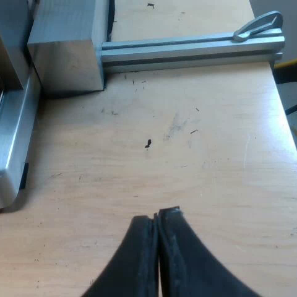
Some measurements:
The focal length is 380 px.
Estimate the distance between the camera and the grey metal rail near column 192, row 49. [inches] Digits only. 19.5
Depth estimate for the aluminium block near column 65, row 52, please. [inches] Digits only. 17.8
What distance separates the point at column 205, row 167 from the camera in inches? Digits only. 16.2
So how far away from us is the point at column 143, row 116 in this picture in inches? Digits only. 18.4
